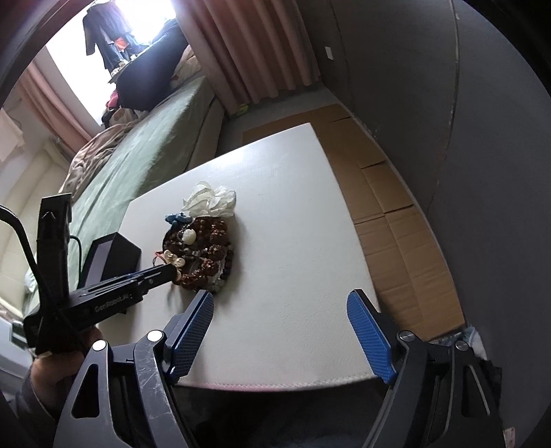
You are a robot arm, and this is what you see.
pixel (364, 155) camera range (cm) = 84.3
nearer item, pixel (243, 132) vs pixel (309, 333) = pixel (309, 333)
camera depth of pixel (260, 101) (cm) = 147.5
